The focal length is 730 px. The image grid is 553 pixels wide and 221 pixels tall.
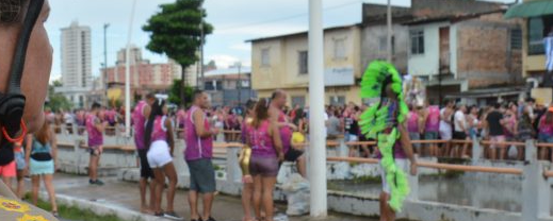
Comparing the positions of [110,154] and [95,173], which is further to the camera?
[110,154]

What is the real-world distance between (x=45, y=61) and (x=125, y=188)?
518 inches

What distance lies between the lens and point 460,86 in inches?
1521

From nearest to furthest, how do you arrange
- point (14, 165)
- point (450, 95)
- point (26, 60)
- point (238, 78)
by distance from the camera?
point (26, 60), point (14, 165), point (450, 95), point (238, 78)

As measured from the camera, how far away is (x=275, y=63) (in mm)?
47709

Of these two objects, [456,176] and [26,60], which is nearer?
[26,60]

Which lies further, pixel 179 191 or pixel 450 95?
pixel 450 95

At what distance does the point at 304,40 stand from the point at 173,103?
11322mm

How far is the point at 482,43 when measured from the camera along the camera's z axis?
1527 inches

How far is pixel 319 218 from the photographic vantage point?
33.3 ft

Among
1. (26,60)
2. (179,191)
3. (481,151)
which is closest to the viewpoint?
(26,60)

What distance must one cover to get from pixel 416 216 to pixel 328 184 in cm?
483

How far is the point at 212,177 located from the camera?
977 cm

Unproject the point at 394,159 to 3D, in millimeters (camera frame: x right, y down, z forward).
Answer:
(1450, 610, 9021)

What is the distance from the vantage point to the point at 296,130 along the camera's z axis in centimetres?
1318

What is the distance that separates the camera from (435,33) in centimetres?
3903

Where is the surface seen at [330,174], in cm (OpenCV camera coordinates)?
(112, 133, 1512)

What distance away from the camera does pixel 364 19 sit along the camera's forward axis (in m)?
44.1

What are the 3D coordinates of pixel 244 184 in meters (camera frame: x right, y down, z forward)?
(-0.43, 0.99, 9.67)

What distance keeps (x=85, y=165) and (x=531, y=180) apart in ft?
39.4

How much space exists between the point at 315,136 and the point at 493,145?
827 cm

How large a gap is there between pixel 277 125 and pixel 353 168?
6195mm

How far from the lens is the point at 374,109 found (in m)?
9.21
